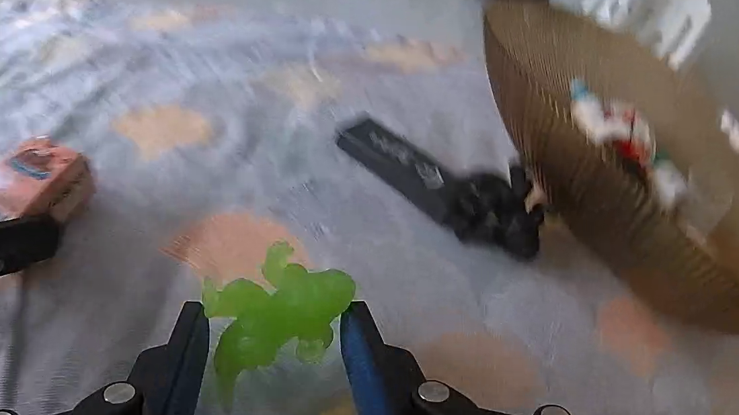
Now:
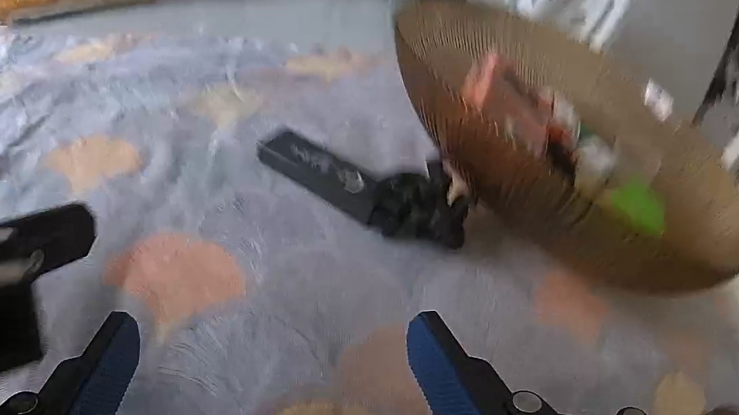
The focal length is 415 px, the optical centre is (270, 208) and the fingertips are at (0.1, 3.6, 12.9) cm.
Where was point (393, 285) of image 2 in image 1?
[463, 291]
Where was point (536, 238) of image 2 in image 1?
[608, 259]
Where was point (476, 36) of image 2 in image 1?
[561, 43]
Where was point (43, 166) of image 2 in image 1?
[112, 130]
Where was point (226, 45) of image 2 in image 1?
[306, 26]
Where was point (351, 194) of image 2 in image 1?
[429, 190]
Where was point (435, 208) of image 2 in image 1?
[513, 215]
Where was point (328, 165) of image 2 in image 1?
[407, 158]
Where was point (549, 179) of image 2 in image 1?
[627, 198]
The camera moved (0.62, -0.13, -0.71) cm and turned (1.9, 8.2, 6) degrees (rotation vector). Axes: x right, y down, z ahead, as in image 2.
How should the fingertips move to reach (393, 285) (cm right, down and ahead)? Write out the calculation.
In image 1: (463, 291)
Lens distortion: too large to triangulate
Estimated depth ≈ 16.7 cm
Right of the camera ≈ 5.2 cm
Down from the camera ≈ 3.3 cm
From the fingertips = (right, down, depth) - fingertips = (5.2, 3.3, 16.7) - (0.1, 3.6, 12.9) = (5.1, -0.3, 3.8) cm
Between the fingers? no
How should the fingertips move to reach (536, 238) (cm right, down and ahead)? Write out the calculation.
In image 1: (608, 259)
Lens distortion: too large to triangulate
Estimated depth ≈ 14.8 cm
Right of the camera ≈ 11.2 cm
Down from the camera ≈ 1.3 cm
From the fingertips = (right, down, depth) - fingertips = (11.2, 1.3, 14.8) - (0.1, 3.6, 12.9) = (11.1, -2.3, 1.9) cm
Between the fingers? no
